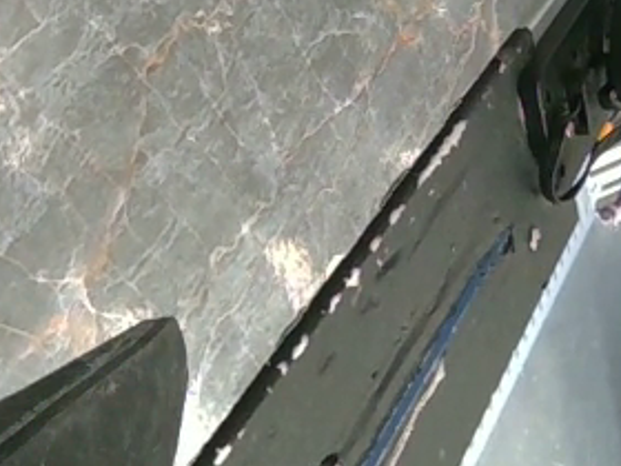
For the spot at <602, 129> versus the spot at <449, 14>, closer to the camera is the spot at <449, 14>.
Along the camera's viewing axis, the spot at <373, 27> is 0.310 metres out.
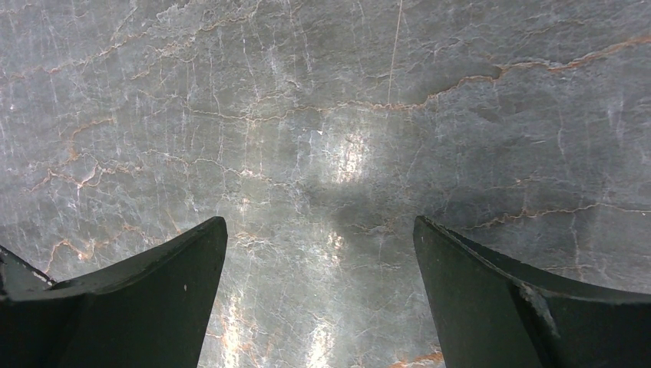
For the spot at <481, 46> versus the spot at <242, 280>, closer to the camera is the spot at <481, 46>.
Along the camera's viewing axis, the spot at <148, 35> is 0.218 metres out.
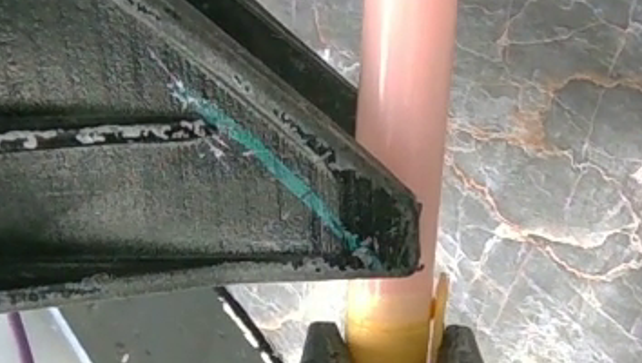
For the spot at <601, 265> versus the spot at <249, 107>, closer to the camera is the spot at <249, 107>.
Along the camera's viewing axis, the spot at <24, 144> is 0.114 metres out.
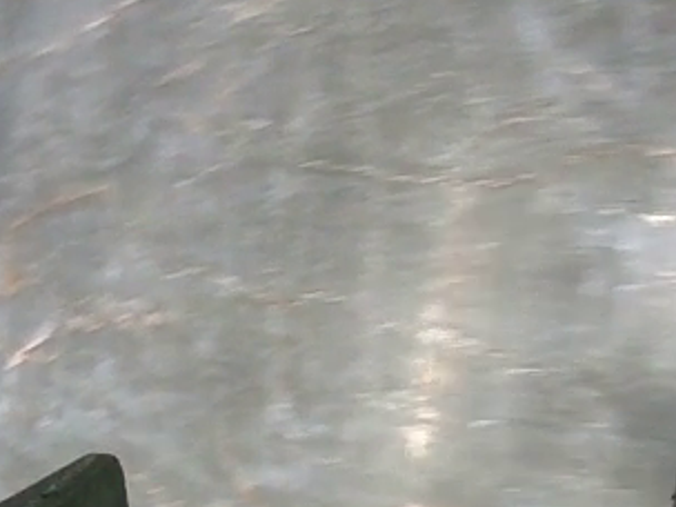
For the spot at <118, 5> versus the spot at <239, 276>, closer to the camera is the spot at <239, 276>.
Along the camera's viewing axis, the spot at <254, 285> is 0.242 metres out.
